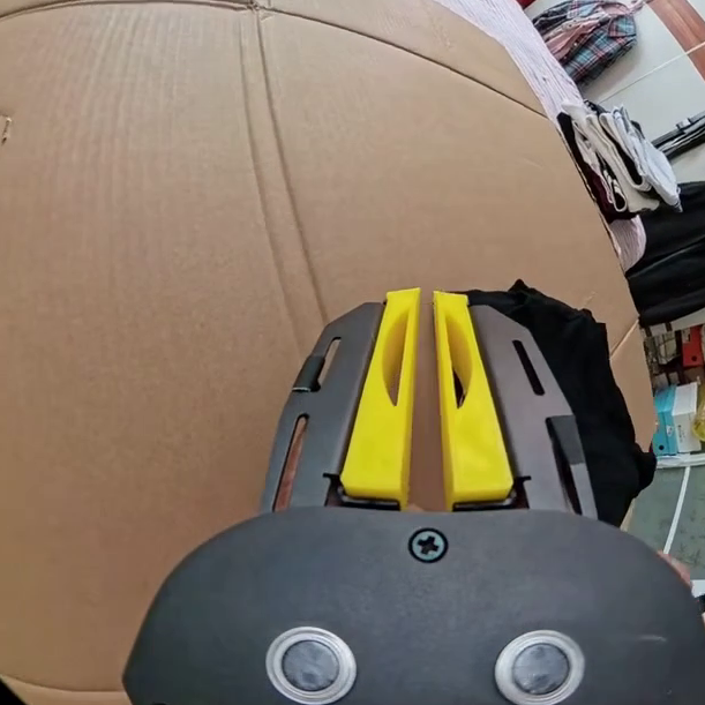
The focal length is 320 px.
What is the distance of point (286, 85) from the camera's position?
0.831 feet

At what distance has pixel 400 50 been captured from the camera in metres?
0.349

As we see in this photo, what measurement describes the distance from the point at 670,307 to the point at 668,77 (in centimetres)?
164.2

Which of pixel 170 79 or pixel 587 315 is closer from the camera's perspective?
pixel 170 79

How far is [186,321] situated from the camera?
202 mm

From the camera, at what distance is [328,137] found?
26.9 cm

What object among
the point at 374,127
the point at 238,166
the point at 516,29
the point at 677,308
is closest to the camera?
the point at 238,166

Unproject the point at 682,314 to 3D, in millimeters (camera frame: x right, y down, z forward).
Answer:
(2037, -137, 1325)

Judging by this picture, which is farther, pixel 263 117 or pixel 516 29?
pixel 516 29

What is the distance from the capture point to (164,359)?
0.193 meters

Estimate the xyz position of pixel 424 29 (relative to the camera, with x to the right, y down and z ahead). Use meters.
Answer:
(0.102, -0.593, 0.395)

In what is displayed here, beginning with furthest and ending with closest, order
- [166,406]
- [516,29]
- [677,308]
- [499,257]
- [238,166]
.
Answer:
[677,308] > [516,29] > [499,257] > [238,166] > [166,406]

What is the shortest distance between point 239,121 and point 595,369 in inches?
20.05

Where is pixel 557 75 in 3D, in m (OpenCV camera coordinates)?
(0.872, -1.216, 0.883)

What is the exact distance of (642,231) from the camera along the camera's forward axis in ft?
3.304

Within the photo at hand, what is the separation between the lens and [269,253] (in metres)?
0.233

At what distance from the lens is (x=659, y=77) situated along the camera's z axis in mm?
950

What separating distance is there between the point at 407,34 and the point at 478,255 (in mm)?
426

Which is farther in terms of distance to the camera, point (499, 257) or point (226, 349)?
point (499, 257)

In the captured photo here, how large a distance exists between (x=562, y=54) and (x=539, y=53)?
1.064m

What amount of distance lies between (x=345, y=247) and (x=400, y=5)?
1.896 ft

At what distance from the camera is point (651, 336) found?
171.6 cm

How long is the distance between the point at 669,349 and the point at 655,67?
7.127 feet
